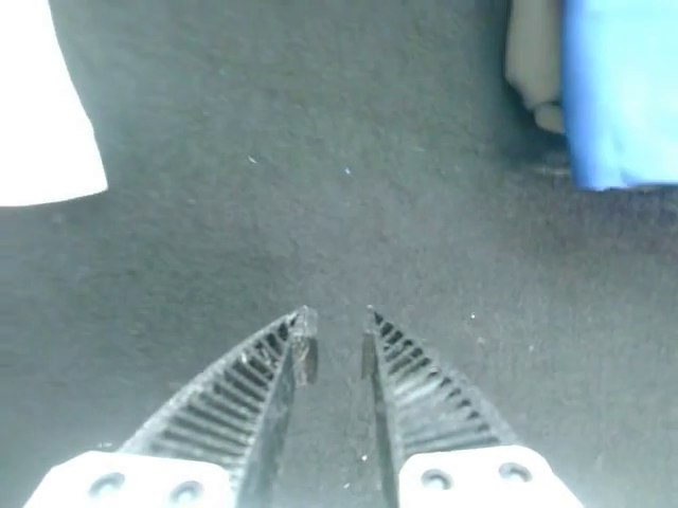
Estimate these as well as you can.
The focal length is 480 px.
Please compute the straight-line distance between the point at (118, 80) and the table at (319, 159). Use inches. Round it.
3
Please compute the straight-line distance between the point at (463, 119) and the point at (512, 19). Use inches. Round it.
2
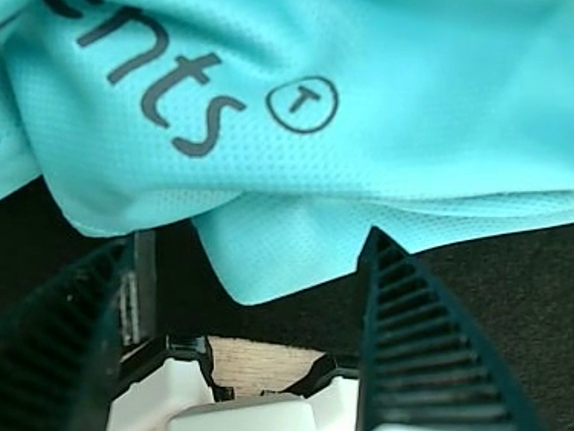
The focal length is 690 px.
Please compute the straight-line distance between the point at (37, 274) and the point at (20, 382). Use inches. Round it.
4
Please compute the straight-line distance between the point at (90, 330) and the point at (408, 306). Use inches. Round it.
2
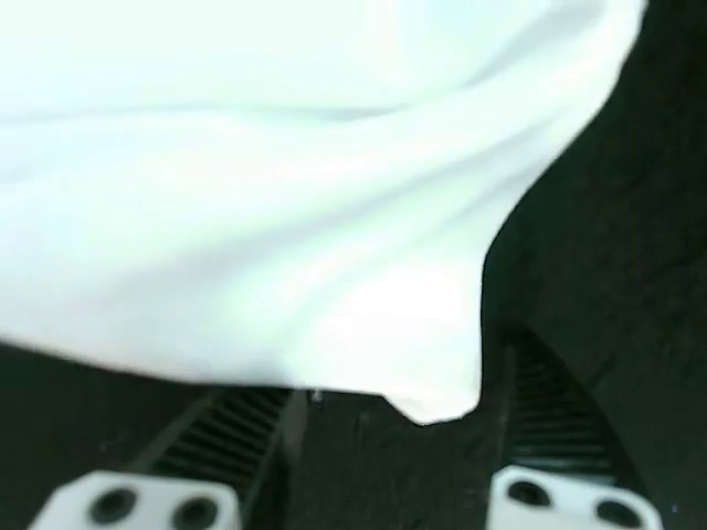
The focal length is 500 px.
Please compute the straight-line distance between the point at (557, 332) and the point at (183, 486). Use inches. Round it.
4
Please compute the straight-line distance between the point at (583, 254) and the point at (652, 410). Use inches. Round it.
2
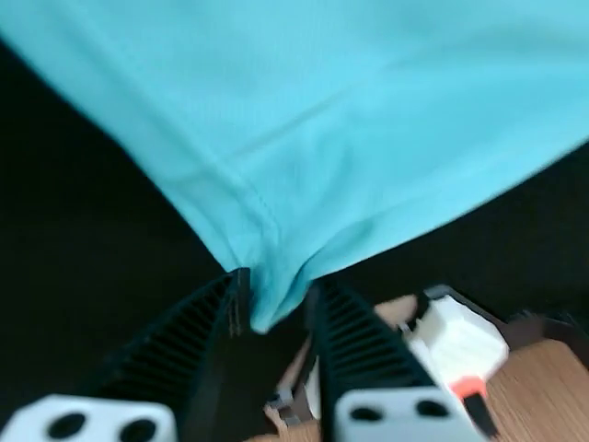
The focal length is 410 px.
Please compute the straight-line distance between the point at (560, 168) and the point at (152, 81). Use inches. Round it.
6
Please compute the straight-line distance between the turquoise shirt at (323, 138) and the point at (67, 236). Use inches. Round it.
4
